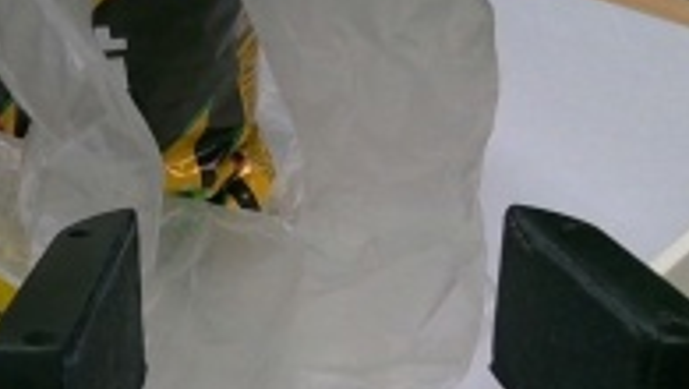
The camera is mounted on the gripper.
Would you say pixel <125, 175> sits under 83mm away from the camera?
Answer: No.
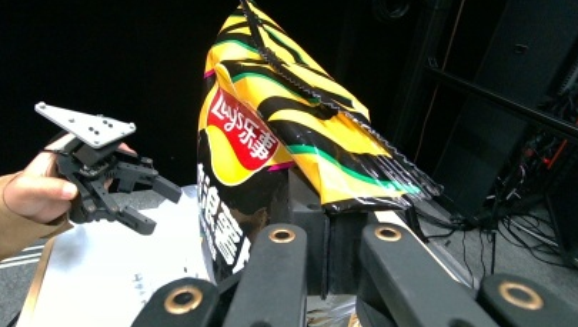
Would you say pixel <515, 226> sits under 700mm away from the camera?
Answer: No.
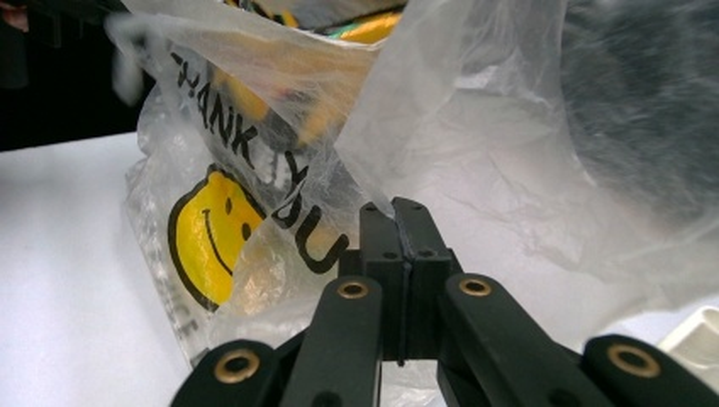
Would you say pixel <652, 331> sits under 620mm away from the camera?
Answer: Yes.
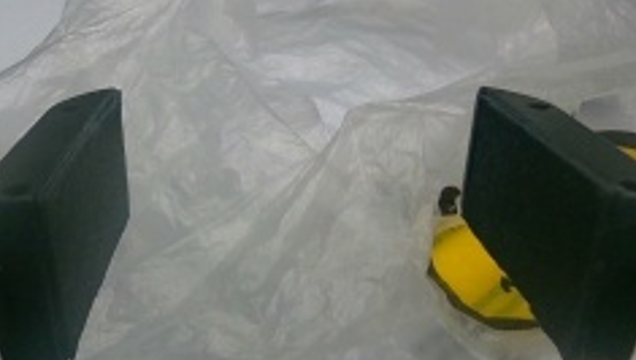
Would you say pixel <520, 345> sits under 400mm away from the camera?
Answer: Yes.
